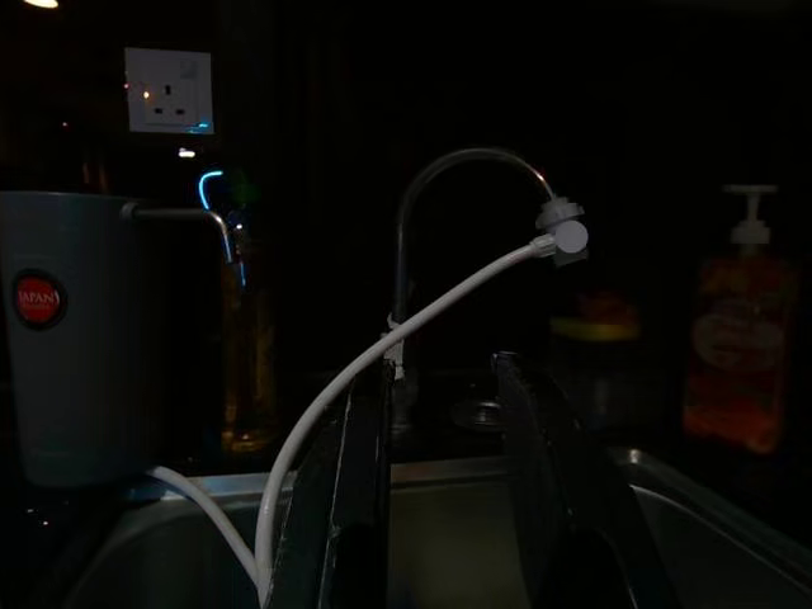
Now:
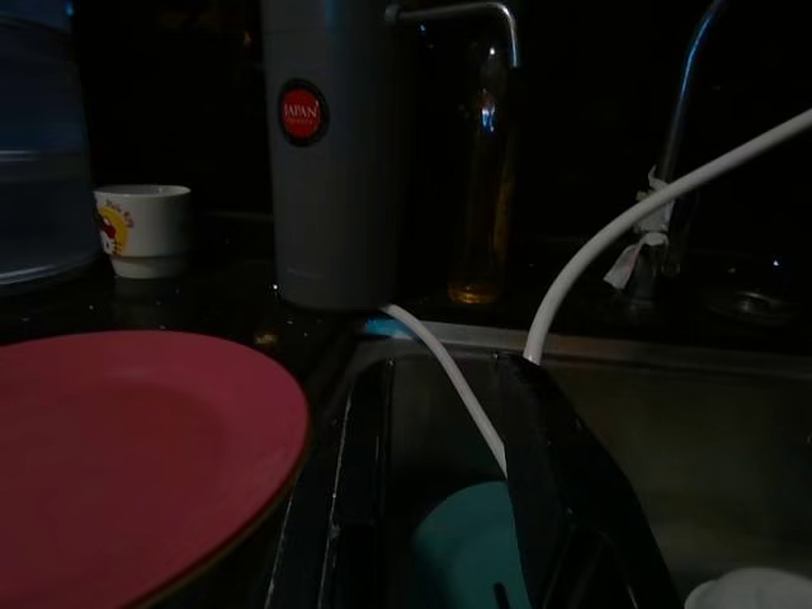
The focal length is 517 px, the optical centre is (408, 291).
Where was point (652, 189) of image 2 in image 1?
[391, 330]
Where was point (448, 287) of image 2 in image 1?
[222, 439]
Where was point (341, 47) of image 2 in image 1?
[77, 239]
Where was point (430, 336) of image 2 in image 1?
[199, 493]
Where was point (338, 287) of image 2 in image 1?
[92, 462]
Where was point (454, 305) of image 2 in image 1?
[226, 456]
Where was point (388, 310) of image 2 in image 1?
[154, 472]
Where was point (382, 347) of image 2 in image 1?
[149, 512]
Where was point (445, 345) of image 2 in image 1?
[215, 499]
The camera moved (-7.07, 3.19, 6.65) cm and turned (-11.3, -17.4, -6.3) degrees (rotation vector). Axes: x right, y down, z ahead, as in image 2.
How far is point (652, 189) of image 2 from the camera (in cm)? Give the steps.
Same point in image 1: (391, 330)
Lens distortion: small
Corrected for the turn = (391, 330) rotated by (11.3, 17.4, 6.3) degrees = (553, 233)
Shift in x = 553 - 652 = -99 px
Pixels from centre = 553 - 408 = 145 px
Depth = (focal length × move right - pixels from centre × move ahead) / shift = (517 × (-7.07) - 145 × 6.65) / (-99) = (-3655.19 - 964.25) / (-99) = -4619.44 / (-99) = 46.7 cm
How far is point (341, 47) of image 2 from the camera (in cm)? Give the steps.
Same point in image 1: (77, 239)
Lens distortion: small
Corrected for the turn = (77, 239) rotated by (11.3, 17.4, 6.3) degrees = (270, 121)
Shift in y = 121 - 47 = 74 px
Pixels from centre = 121 - 291 = -170 px
Depth = (focal length × move down - pixels from centre × move ahead) / shift = (517 × 3.19 - (-170) × 6.65) / 74 = (1649.23 - (-1130.5)) / 74 = 2779.73 / 74 = 37.6 cm
